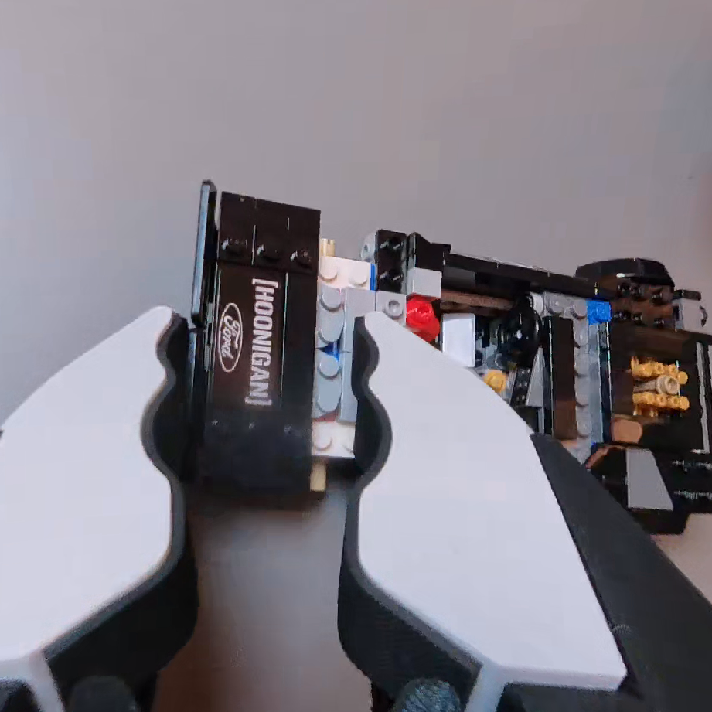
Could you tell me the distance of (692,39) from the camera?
262 millimetres

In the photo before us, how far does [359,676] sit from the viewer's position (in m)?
0.160

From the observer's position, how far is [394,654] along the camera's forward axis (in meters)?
0.071

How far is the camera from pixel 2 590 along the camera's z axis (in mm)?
63

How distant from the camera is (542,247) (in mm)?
211

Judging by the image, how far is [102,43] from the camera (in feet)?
0.511
